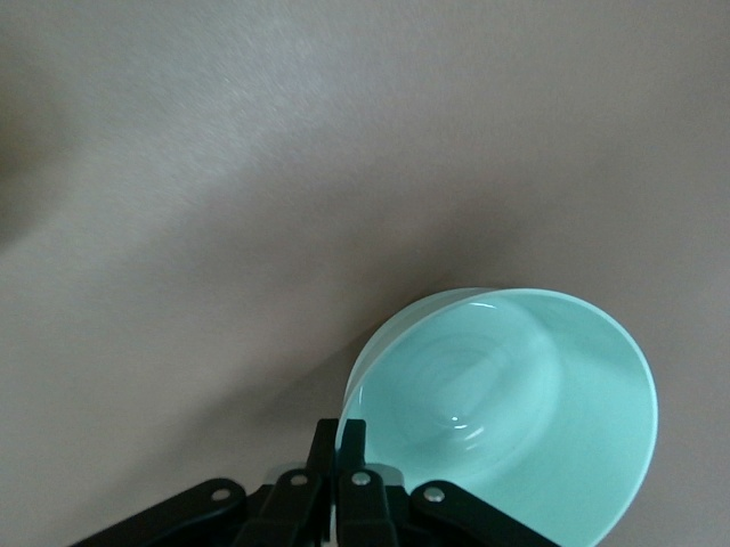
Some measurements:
**Question:** What's the depth to the bowl at (513, 410)? Tell me briefly.
**Answer:** The depth is 19 cm.

**Question:** Tell me whether the spot at pixel (454, 454) is closer to the camera than the spot at pixel (366, 164).
**Answer:** No

**Question:** Quick one: depth of the spot at pixel (546, 375)? Tell me briefly.
**Answer:** Roughly 19 cm from the viewpoint.

**Question:** How far does the spot at pixel (318, 132) lie from the point of view of this shot? Tell me briefly.
**Answer:** The camera is 15 cm from the spot at pixel (318, 132).

